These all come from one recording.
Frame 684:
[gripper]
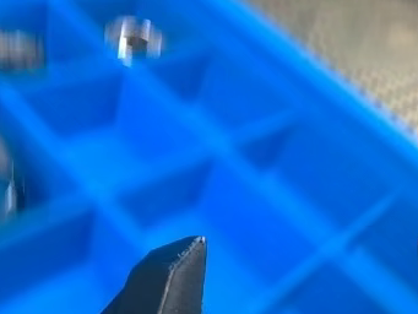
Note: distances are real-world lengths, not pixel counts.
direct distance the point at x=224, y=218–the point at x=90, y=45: 91 mm
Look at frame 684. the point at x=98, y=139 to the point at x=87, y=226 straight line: 65 mm
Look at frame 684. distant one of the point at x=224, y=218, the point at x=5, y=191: the point at x=224, y=218
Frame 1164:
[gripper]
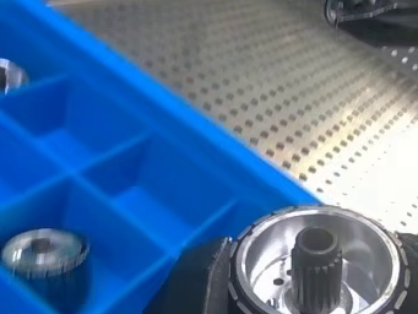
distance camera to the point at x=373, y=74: 504 mm
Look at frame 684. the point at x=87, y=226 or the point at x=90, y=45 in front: the point at x=87, y=226
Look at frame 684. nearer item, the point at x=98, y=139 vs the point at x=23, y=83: the point at x=23, y=83
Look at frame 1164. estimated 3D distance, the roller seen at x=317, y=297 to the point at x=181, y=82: 295 mm
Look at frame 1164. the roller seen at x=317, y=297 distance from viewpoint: 87 mm
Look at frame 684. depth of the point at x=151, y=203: 164 mm
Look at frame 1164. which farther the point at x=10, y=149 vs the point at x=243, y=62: the point at x=243, y=62
